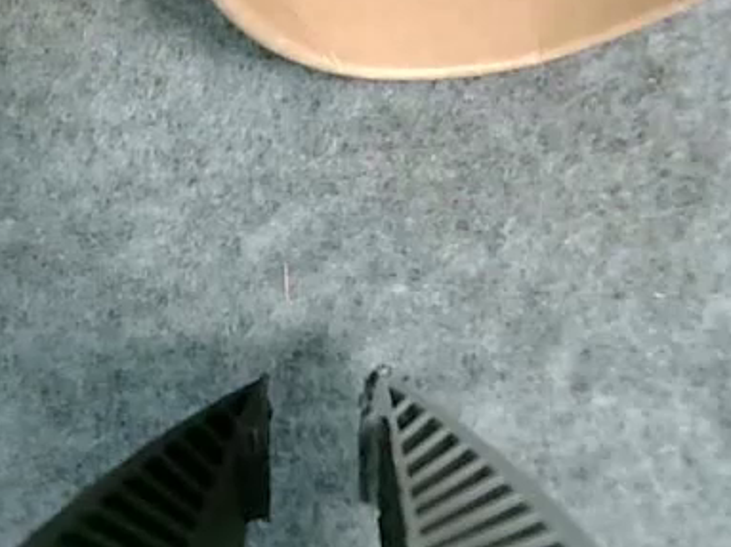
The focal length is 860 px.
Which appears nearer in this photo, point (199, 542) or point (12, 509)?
point (199, 542)

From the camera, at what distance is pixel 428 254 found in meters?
0.133

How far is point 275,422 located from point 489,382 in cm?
3.4

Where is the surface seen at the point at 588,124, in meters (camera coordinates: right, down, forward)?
(0.033, -0.022, 0.130)

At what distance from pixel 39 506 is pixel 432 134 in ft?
0.290

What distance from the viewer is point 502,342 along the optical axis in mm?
130

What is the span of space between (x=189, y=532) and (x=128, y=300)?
2.08 inches

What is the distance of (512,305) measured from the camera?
0.427ft

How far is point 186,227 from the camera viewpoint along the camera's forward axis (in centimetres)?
14.0

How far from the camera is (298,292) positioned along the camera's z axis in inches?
5.33

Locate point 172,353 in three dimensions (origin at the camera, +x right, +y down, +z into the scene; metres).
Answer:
(-0.031, 0.013, 0.138)

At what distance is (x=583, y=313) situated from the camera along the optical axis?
128 millimetres

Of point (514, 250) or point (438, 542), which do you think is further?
point (514, 250)

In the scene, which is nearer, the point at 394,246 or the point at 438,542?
the point at 438,542

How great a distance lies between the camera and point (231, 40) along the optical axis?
0.462 ft

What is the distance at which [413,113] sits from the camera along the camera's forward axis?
135mm

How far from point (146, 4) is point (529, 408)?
3.57 inches

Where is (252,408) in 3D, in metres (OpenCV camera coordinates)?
(-0.016, 0.019, 0.119)

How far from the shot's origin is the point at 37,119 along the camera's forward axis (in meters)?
0.146

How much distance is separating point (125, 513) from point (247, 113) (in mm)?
69

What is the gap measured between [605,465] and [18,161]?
4.22 inches
